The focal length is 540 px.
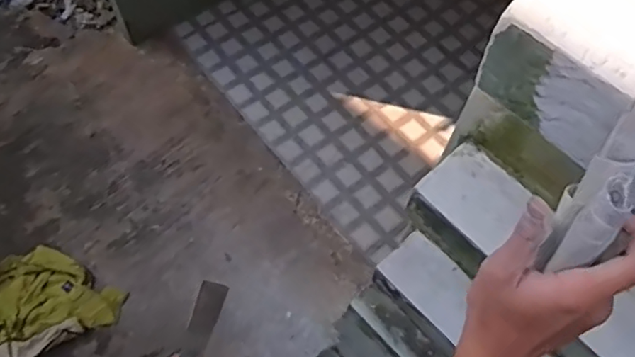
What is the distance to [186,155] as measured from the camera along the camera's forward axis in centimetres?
180.8

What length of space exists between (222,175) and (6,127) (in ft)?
2.356

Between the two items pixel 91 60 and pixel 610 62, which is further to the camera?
pixel 91 60

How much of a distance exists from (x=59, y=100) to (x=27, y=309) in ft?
2.295

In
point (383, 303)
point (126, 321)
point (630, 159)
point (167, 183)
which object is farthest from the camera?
point (167, 183)

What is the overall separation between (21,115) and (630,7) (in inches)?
75.02

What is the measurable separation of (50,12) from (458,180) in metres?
2.064

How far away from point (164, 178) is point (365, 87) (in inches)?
30.56

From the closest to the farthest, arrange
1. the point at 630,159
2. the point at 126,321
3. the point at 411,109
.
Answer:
the point at 630,159, the point at 126,321, the point at 411,109

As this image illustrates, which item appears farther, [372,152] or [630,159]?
[372,152]

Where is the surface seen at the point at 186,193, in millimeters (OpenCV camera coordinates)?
(-419, 48, 1762)

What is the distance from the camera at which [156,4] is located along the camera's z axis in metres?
1.993

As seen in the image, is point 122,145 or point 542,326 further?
point 122,145

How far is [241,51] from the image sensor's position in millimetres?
2006

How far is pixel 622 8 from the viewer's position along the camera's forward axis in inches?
12.92

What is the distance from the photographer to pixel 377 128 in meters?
1.890

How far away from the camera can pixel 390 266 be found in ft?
2.736

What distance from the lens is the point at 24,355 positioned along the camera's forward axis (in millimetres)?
1474

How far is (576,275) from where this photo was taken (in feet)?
1.092

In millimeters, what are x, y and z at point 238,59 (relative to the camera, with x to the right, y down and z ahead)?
(-290, -437, 1994)

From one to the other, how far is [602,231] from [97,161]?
1.709m

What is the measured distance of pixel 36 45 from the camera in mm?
1961

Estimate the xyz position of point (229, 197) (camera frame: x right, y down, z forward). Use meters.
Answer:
(-0.281, 0.060, 1.764)
